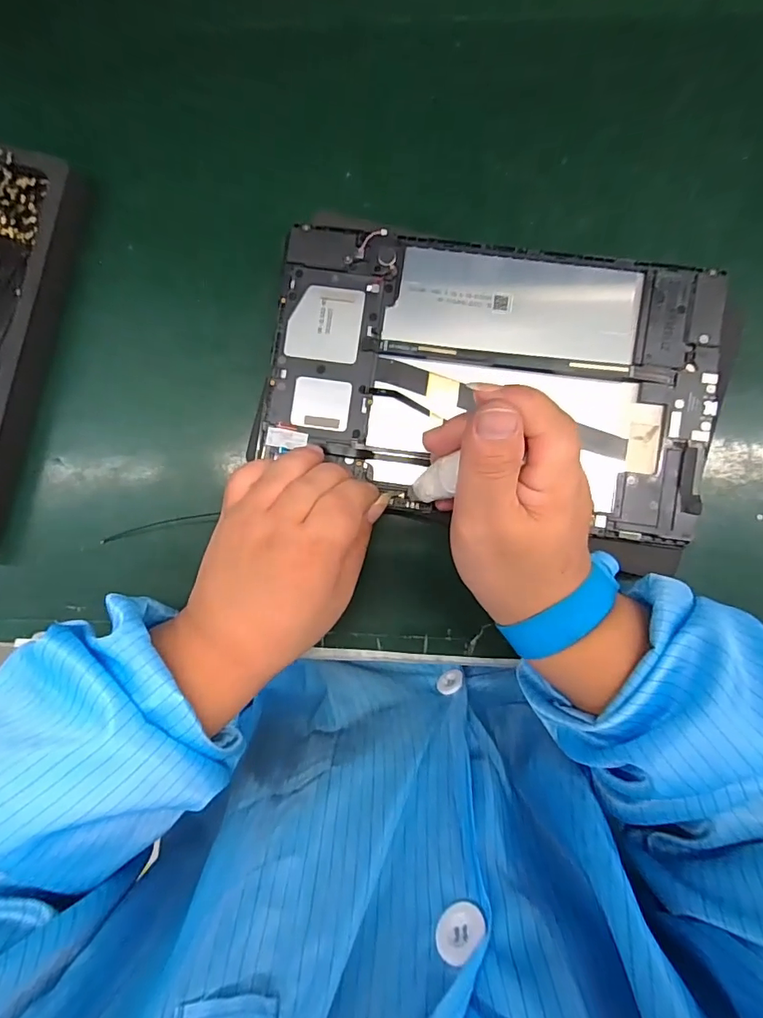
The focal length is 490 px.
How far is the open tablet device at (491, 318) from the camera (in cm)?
26.8
